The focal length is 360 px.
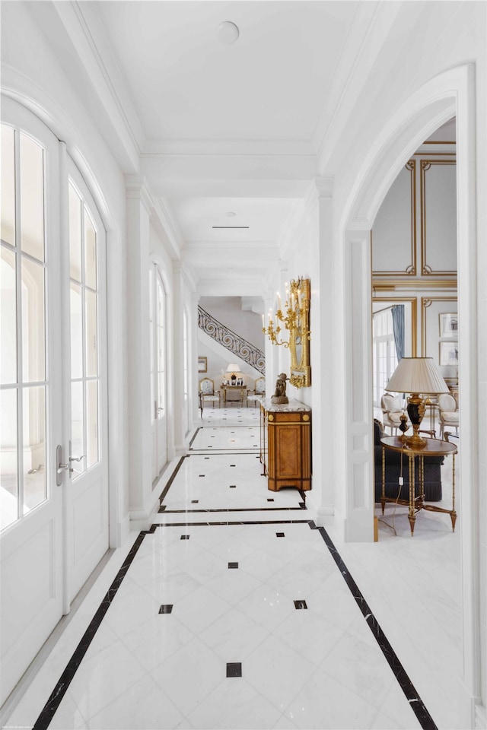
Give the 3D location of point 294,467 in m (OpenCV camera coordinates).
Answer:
(0.60, 1.22, 4.30)

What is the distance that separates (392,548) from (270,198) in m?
3.58

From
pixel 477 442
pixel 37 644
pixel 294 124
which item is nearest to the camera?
pixel 477 442

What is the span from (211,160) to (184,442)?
4.45m

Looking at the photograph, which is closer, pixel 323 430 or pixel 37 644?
pixel 37 644

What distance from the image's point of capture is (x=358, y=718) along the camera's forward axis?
1.53 metres

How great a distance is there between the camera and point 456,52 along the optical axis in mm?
1538

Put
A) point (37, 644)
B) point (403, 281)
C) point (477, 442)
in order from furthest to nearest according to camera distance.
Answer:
point (403, 281) → point (37, 644) → point (477, 442)

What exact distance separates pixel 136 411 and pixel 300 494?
2154 millimetres

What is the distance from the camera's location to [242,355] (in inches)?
560

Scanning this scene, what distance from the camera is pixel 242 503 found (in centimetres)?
393

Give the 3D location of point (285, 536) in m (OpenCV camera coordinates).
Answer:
(0.37, 1.51, 3.18)

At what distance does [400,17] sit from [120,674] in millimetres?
3469

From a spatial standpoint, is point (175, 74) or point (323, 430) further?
point (323, 430)

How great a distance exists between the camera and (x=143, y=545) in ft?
9.94

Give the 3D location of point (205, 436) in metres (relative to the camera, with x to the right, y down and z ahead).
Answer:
(-0.79, 1.52, 7.64)

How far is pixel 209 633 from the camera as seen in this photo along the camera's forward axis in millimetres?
2012

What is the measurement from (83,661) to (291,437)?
2887 mm

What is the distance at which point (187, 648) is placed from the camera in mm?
1908

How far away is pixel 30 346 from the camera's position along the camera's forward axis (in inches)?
73.7

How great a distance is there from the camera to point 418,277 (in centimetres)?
594

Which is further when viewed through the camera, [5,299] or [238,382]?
[238,382]

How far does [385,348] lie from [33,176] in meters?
9.40
